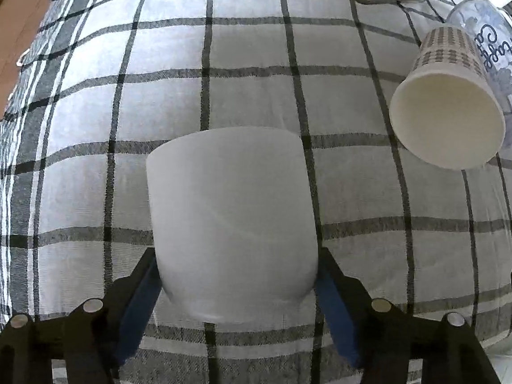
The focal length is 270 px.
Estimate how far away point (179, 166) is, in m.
0.094
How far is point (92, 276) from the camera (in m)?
0.138
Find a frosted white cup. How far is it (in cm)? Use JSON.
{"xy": [230, 198], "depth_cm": 8.9}
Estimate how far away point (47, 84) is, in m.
0.175
